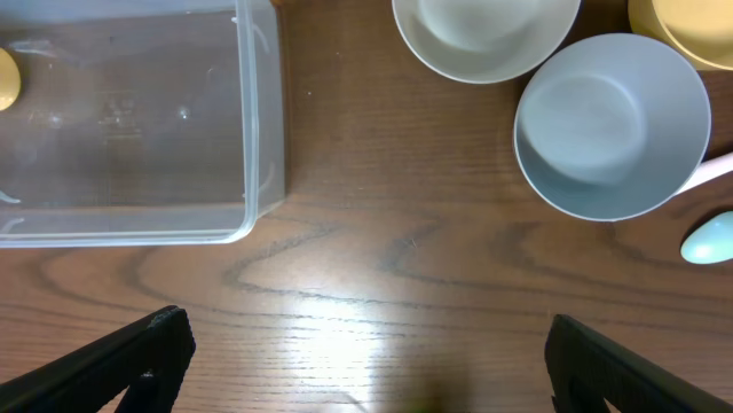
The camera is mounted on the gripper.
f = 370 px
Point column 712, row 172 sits 267 mm from the camera.
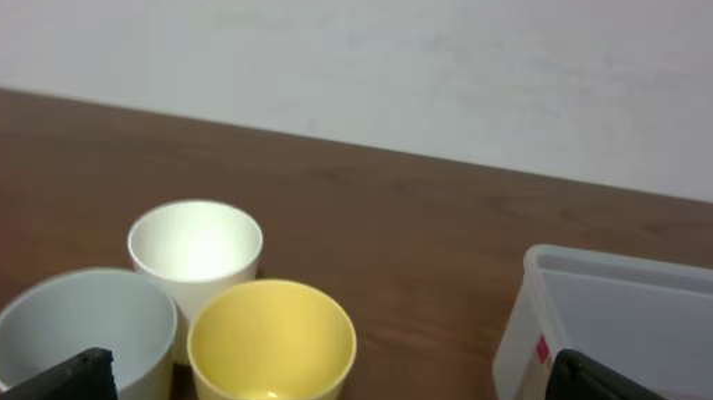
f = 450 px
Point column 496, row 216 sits 504 mm from the camera.
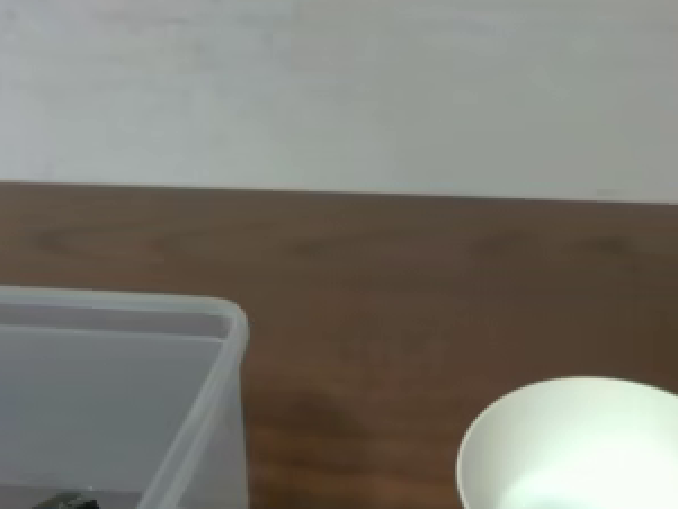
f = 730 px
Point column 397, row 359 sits 415 mm from the camera.
